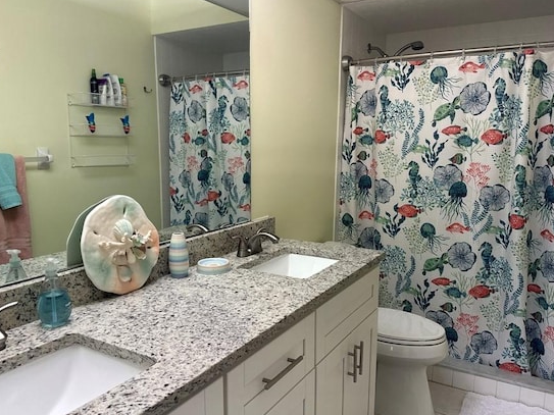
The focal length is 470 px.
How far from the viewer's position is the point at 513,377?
2.44 m

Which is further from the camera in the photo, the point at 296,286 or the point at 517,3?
the point at 517,3

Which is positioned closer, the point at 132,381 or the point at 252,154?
the point at 132,381

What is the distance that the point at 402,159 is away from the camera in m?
2.62

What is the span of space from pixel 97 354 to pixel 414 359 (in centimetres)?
154

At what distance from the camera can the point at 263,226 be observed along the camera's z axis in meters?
2.13

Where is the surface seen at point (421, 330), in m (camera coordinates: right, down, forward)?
(0.70, 0.59, 2.24)

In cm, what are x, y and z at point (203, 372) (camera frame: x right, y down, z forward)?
(-15, 33, 92)

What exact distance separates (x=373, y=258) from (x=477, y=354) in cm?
120

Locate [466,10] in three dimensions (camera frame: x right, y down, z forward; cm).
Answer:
(108, -112, 272)

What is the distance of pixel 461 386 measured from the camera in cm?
250

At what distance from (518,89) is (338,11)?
40.4 inches

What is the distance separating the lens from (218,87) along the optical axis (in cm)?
187

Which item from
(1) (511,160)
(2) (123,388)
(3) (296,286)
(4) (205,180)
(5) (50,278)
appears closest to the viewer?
(2) (123,388)

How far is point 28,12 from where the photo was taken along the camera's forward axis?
1163 mm

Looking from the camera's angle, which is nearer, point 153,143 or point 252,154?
point 153,143

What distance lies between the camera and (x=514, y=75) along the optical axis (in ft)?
7.66

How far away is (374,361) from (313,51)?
1537 millimetres

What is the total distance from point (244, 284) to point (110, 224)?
442 millimetres

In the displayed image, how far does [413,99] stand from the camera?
2562 millimetres

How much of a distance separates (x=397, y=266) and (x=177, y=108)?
5.40 ft

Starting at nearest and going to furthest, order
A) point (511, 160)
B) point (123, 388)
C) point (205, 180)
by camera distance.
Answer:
point (123, 388), point (205, 180), point (511, 160)

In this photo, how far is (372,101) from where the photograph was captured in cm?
267
